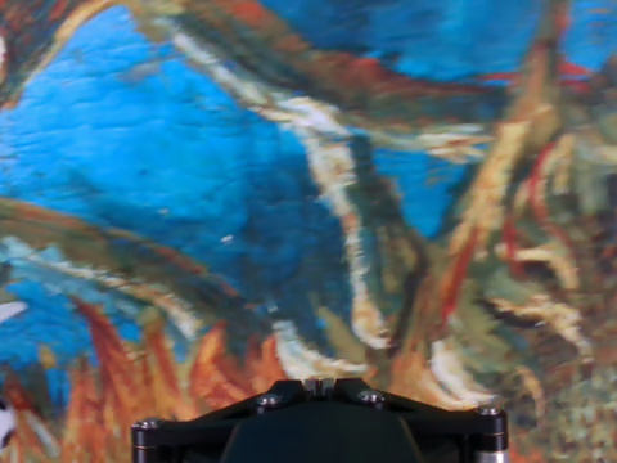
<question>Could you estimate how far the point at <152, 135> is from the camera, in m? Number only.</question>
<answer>0.298</answer>
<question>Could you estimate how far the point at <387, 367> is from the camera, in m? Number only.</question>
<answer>0.311</answer>
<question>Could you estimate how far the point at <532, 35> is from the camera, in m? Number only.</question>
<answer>0.290</answer>
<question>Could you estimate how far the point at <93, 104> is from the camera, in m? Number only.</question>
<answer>0.296</answer>
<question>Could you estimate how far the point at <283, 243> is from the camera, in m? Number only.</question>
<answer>0.304</answer>
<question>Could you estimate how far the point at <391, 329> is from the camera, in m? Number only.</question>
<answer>0.308</answer>
